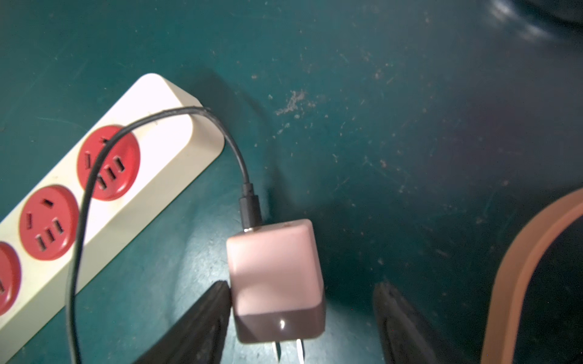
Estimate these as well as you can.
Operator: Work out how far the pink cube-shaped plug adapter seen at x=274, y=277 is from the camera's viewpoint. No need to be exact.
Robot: ~3 inches
